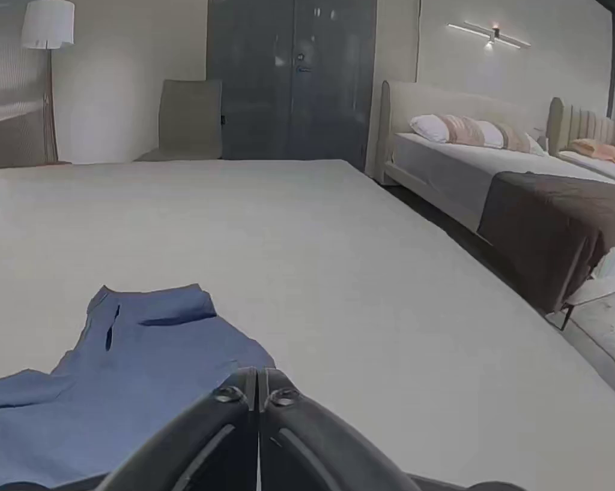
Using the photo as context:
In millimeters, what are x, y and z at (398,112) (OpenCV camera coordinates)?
(808, -1132, 2751)

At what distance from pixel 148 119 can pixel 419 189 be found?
7.337 feet

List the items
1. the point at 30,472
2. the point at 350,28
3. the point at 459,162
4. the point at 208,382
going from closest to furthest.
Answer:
1. the point at 30,472
2. the point at 208,382
3. the point at 459,162
4. the point at 350,28

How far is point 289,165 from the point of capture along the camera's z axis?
1276 millimetres

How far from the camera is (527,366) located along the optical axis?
388 millimetres

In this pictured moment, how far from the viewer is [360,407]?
330mm

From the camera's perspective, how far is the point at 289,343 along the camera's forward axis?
0.411 metres

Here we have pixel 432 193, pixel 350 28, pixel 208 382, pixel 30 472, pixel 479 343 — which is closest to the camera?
pixel 30 472

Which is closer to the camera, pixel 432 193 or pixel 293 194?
pixel 293 194

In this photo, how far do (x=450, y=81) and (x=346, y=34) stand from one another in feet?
3.726

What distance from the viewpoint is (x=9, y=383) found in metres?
0.261

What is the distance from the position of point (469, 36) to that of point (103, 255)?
11.963ft

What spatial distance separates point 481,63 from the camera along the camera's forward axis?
2.903 metres

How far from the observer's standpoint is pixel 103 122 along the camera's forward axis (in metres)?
2.366

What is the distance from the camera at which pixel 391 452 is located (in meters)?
0.282

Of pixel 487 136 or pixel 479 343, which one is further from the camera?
pixel 487 136

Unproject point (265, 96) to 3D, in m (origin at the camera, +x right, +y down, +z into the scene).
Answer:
(-0.334, -1.256, 2.687)

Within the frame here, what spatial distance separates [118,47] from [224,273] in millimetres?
2685

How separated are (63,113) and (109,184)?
2.121 meters

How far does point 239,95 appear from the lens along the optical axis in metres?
2.625

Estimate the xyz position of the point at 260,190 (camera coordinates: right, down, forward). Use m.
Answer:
(-0.132, -0.157, 0.958)

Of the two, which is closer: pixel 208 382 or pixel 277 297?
pixel 208 382

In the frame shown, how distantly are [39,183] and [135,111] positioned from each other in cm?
182.3
